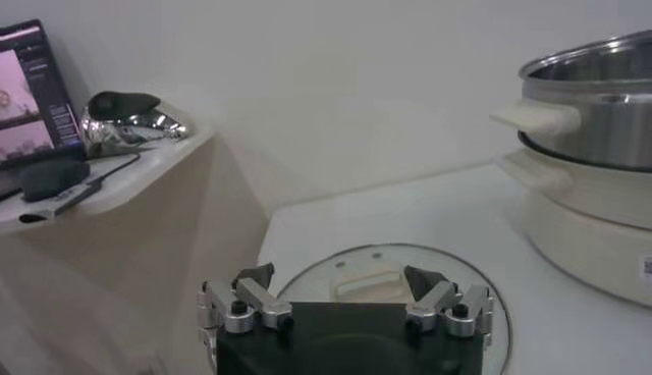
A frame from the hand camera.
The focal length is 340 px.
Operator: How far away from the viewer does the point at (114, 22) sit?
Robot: 600 mm
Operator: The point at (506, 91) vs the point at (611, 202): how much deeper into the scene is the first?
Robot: 350 mm
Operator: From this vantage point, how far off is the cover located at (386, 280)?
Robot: 371 mm
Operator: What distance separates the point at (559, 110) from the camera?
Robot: 297 mm
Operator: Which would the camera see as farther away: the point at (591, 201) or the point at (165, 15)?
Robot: The point at (165, 15)
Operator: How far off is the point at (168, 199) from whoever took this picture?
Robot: 730 mm
